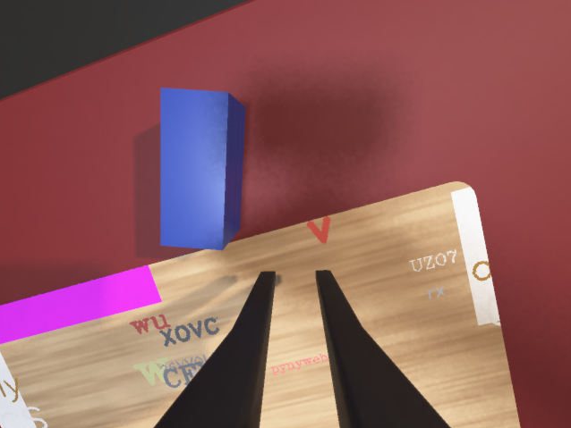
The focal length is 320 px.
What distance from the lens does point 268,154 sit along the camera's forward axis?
162 millimetres

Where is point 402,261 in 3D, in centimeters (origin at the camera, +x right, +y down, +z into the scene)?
(6.1, 2.5, 16.8)

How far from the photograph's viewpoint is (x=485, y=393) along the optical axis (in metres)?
0.180

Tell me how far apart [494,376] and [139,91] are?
240mm

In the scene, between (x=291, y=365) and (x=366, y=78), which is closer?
(x=366, y=78)

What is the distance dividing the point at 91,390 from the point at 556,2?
31.0 cm

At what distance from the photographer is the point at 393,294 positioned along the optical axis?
0.172m

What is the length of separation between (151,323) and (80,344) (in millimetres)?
45

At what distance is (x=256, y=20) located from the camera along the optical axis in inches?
5.96

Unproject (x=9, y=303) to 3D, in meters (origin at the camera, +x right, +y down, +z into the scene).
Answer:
(-0.155, 0.050, 0.182)

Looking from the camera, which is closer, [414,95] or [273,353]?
[414,95]

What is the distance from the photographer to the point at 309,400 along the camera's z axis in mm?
185

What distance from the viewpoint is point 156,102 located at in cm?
16.0

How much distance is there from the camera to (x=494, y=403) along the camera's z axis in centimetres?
18.1

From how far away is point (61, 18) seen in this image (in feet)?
3.174

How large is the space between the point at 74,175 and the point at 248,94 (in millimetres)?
100
